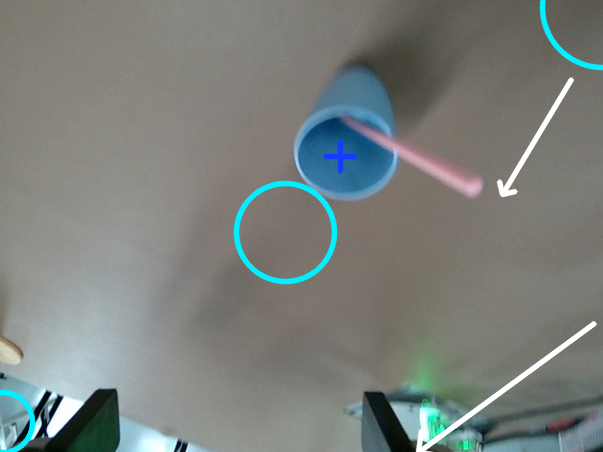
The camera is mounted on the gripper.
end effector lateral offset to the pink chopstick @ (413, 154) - right: 10.3 centimetres
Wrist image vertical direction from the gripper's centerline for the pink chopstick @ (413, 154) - up
